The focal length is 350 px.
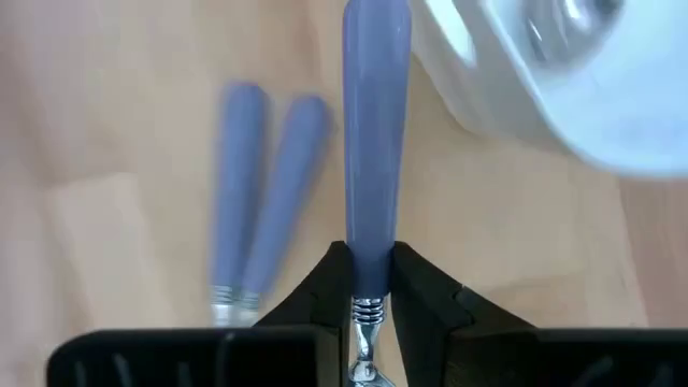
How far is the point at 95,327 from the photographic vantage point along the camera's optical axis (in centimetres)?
16.9

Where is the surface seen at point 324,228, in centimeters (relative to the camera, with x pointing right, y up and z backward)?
(-0.9, -1.5, -15.4)

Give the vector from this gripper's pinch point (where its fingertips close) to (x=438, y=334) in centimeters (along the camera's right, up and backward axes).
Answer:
(0.7, -0.8, 4.3)

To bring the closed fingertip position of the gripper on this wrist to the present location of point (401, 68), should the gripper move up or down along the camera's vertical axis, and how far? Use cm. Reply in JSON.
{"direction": "up", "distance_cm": 4.7}

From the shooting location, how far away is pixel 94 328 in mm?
170

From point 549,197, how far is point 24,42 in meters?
0.239

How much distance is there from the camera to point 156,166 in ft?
0.513

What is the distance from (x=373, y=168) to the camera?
0.087 metres

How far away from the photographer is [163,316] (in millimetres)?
166

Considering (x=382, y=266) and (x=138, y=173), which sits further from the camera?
(x=138, y=173)

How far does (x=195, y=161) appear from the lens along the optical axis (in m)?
0.155

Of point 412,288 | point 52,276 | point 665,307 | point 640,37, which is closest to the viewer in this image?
point 412,288

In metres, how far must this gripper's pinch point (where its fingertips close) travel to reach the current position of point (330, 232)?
0.048

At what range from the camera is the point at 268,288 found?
15.3 cm

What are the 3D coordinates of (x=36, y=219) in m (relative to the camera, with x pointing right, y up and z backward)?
(-0.147, -0.012, -0.164)

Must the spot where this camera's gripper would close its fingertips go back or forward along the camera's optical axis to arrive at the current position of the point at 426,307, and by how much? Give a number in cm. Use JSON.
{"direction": "back", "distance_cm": 3.8}

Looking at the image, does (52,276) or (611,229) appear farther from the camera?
(52,276)

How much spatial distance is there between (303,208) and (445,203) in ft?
0.200

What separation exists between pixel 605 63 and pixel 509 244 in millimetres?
77

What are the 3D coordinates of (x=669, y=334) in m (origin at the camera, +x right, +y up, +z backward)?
(0.034, -0.014, -0.036)

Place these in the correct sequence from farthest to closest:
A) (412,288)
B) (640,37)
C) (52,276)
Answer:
(52,276) → (640,37) → (412,288)

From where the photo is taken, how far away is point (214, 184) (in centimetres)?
15.5

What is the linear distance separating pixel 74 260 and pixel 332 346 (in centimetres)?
17.6

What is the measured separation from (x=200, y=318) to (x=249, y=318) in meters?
0.027

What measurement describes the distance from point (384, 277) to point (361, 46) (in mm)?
60

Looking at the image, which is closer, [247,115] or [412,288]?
[412,288]

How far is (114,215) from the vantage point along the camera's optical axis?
16.1 cm
